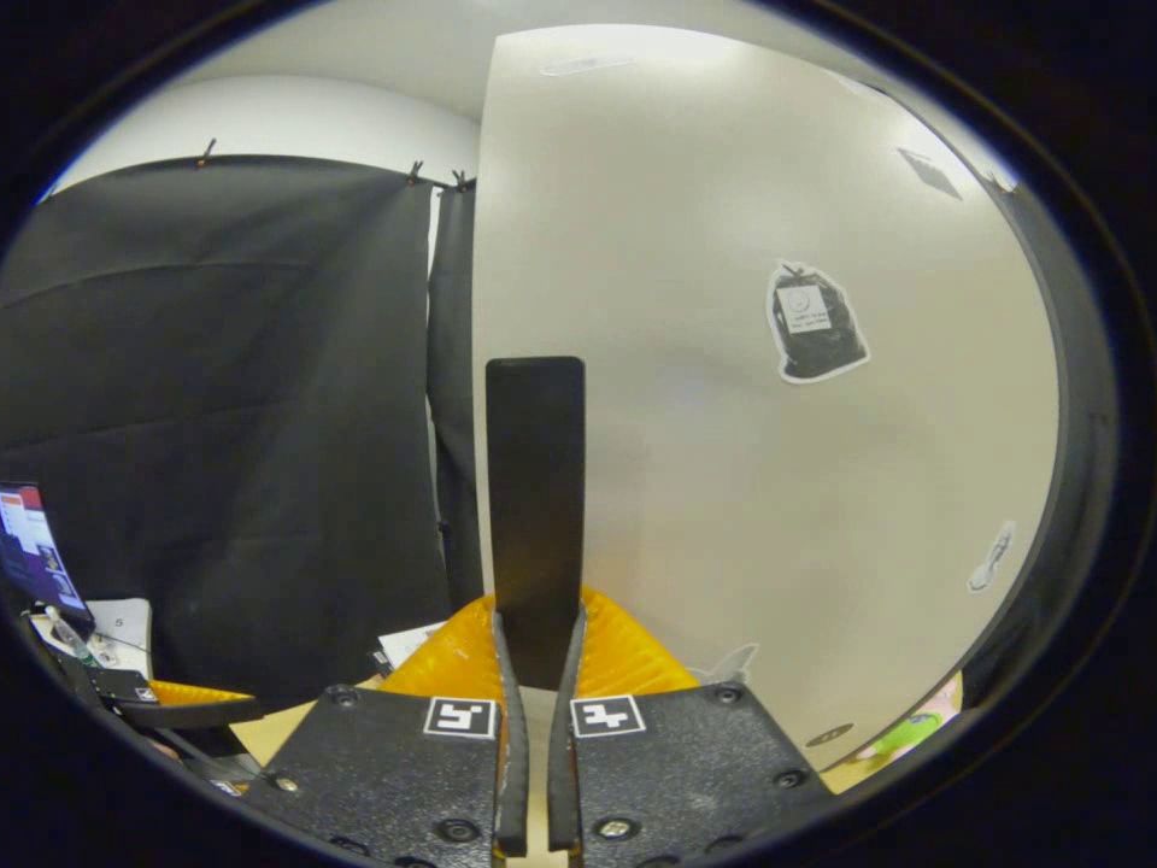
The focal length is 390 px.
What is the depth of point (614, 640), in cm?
9.6
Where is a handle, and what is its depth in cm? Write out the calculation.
Pixel: (536, 506)
Endpoints: (491, 523), (583, 523)
Span in the image = 583 - 491 = 92 px
Physical span: about 2.8 cm
Depth = focal length * physical span / span in the image = 390 * 2.8 / 92 = 11.9 cm
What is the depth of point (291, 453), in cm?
42.9
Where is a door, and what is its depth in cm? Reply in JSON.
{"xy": [759, 422], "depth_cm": 11.6}
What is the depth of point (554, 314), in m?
0.138
